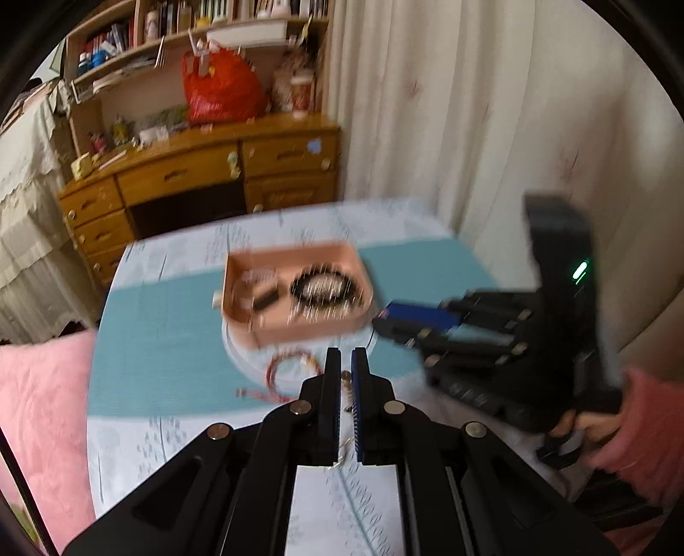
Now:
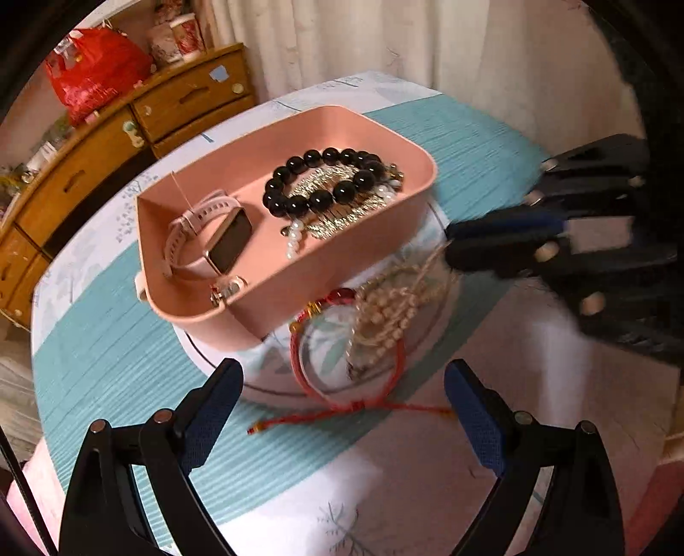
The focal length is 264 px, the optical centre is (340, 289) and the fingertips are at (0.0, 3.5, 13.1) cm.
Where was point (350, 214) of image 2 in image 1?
[325, 312]
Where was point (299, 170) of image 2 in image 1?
[316, 274]
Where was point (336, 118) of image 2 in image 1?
[348, 251]
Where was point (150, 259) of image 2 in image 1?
[226, 289]
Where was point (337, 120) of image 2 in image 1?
[348, 253]
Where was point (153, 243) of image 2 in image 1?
[229, 280]
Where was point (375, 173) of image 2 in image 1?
[348, 293]
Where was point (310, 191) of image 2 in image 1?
[312, 293]
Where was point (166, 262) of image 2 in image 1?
[232, 294]
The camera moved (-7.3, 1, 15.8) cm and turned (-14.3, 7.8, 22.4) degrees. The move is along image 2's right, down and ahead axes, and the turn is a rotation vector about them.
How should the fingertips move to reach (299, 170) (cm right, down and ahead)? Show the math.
Match in image 1: (316, 274)
Lens distortion: too large to triangulate
Depth ~ 19.2 cm
Right of the camera ~ -3.3 cm
Down from the camera ~ -9.5 cm
From the fingertips = (right, down, depth) - fingertips = (-3.3, -9.5, 19.2) - (0.0, 3.5, 13.1) = (-3.3, -13.0, 6.1) cm
Between the fingers? no
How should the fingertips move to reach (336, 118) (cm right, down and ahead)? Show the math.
Match in image 1: (348, 251)
Lens distortion: too large to triangulate
Depth ~ 18.3 cm
Right of the camera ~ -0.3 cm
Down from the camera ~ -14.1 cm
From the fingertips = (right, down, depth) - fingertips = (-0.3, -14.1, 18.3) - (0.0, 3.5, 13.1) = (-0.3, -17.6, 5.2) cm
Between the fingers? no
